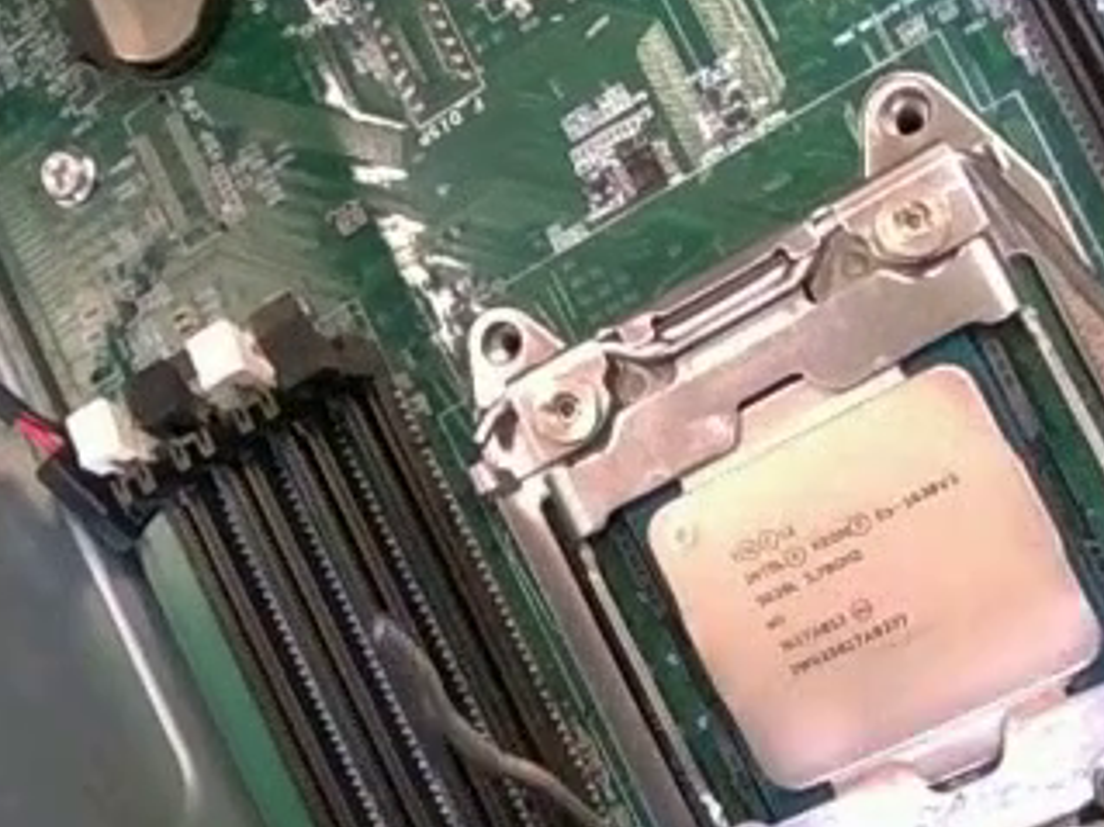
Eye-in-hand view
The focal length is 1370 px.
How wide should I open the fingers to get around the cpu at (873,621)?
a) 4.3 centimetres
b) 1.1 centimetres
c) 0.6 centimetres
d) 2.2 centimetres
a) 4.3 centimetres
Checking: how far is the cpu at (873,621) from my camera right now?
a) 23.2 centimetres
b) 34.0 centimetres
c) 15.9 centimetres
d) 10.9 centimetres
c) 15.9 centimetres
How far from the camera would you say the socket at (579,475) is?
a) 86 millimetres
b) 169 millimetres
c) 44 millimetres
b) 169 millimetres
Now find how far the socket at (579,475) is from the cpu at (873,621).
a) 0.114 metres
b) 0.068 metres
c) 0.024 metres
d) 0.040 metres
d) 0.040 metres
